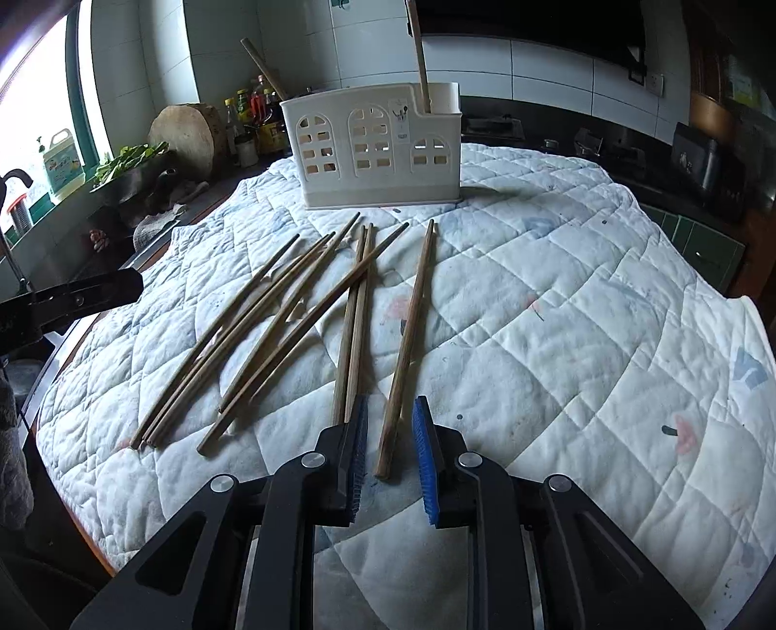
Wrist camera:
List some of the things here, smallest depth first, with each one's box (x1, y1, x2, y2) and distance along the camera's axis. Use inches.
1. wooden chopstick: [332, 226, 367, 425]; 5.9 in
2. wooden chopstick: [343, 223, 376, 422]; 7.4 in
3. wooden chopstick: [219, 212, 360, 412]; 7.8 in
4. wooden chopstick: [130, 234, 299, 450]; 8.5 in
5. white plastic basket: [282, 83, 461, 209]; 10.6 in

